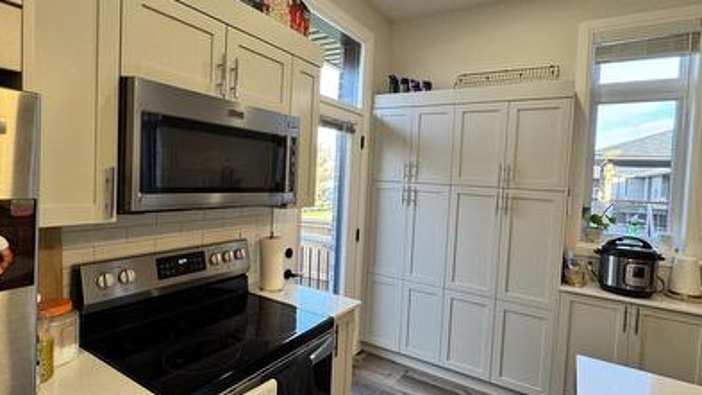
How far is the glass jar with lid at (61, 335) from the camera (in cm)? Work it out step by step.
Opposite edges: (59, 302), (58, 366)
Actual span: about 19.2 cm
Span in the image = sqrt((59 - 58)^2 + (366 - 302)^2) = 64 px
Focal length: about 380 px
Depth = focal length * actual span / span in the image = 380 * 19.2 / 64 = 114.0 cm
